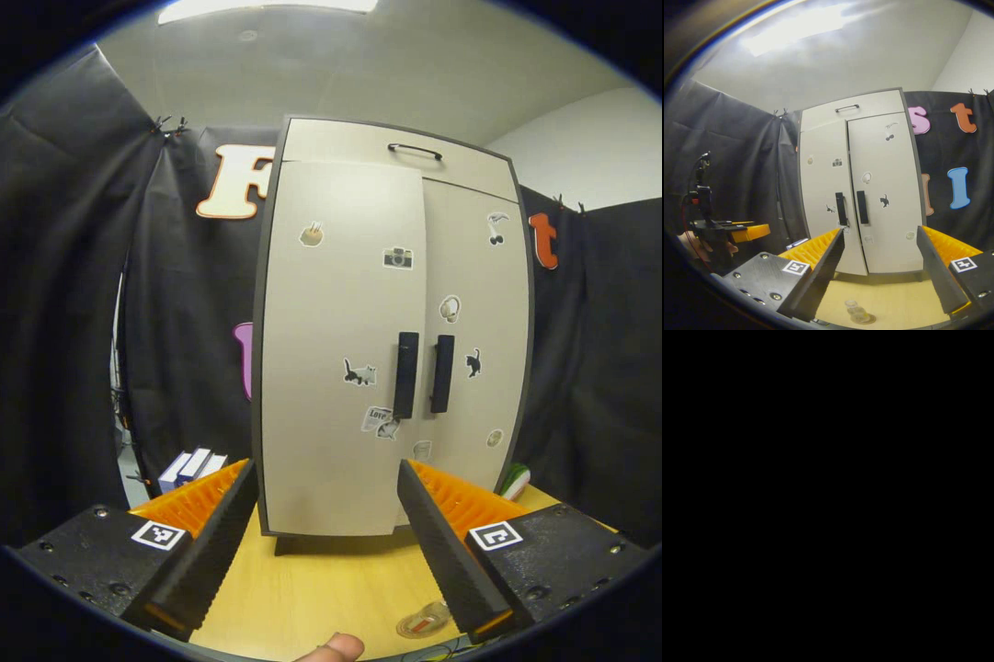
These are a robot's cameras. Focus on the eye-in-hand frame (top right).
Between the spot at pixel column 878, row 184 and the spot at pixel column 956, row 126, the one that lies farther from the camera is the spot at pixel column 956, row 126.
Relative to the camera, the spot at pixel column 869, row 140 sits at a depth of 58.3 cm.
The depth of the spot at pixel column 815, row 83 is 218.3 cm.
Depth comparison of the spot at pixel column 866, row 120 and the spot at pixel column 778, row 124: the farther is the spot at pixel column 778, row 124.
